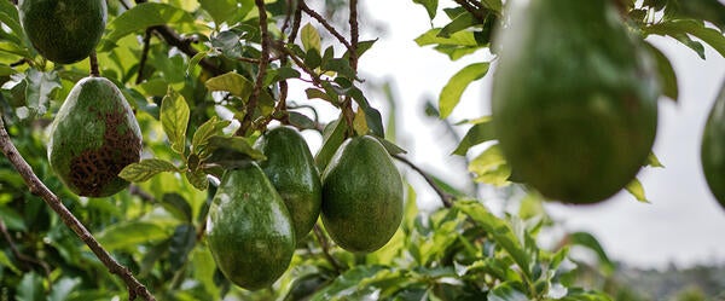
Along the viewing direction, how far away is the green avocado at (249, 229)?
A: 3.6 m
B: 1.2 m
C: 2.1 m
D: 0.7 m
B
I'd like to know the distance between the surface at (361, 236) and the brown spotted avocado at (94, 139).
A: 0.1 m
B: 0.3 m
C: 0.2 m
B
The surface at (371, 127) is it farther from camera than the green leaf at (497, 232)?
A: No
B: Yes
A
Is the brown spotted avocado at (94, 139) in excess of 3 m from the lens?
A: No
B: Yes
A
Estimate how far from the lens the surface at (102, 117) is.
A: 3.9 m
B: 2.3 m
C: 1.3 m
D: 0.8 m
C
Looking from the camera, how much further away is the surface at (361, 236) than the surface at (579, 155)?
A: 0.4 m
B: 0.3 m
A
